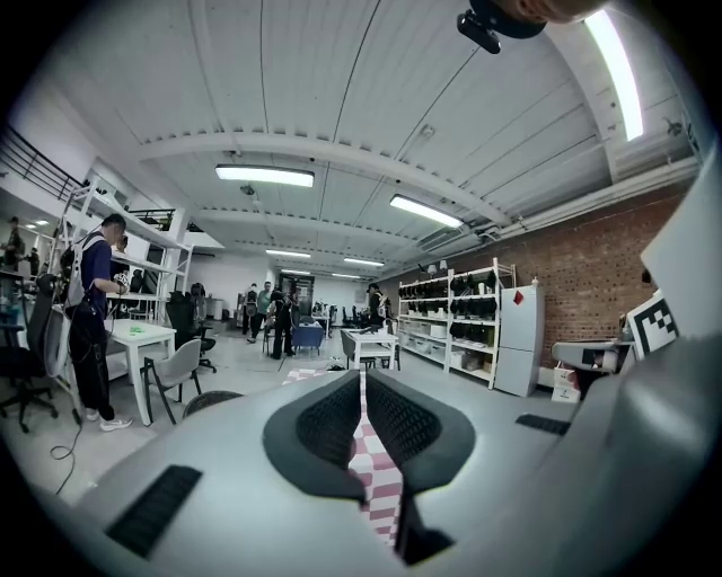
depth of the surface at (x=384, y=198)
Reply in plain English. The surface at (x=384, y=198) sits 2.56 meters from the camera.
does the camera sit more than 2 meters from the surface at (x=298, y=272) yes
Is the surface at (x=320, y=195) out past 1 meter from the camera? yes
Work out how far the surface at (x=231, y=272) is from the camera's viewpoint. Reply in plain English. The camera sees the surface at (x=231, y=272) at a depth of 4.32 meters.
